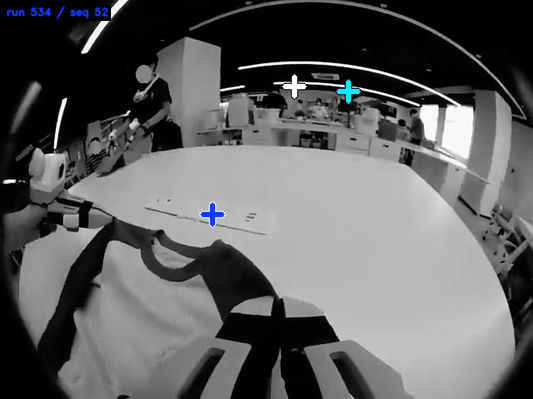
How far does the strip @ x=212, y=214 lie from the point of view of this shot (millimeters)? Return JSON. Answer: {"value_mm": 284}
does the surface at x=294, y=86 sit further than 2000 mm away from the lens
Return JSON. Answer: {"value": true}
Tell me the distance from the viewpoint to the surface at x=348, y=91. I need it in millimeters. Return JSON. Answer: {"value_mm": 4154}
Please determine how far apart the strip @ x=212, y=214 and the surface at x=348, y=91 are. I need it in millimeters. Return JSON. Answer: {"value_mm": 5911}
